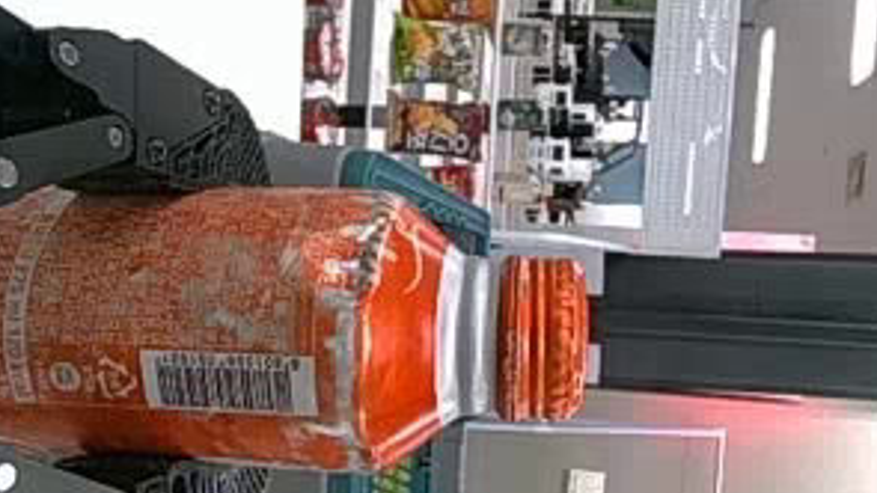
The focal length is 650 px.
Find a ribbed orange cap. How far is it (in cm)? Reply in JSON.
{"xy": [542, 304], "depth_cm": 14.6}
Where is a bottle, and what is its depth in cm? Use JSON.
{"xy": [242, 325], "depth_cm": 12.4}
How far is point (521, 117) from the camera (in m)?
1.407
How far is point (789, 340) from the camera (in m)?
1.424
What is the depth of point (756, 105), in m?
5.662
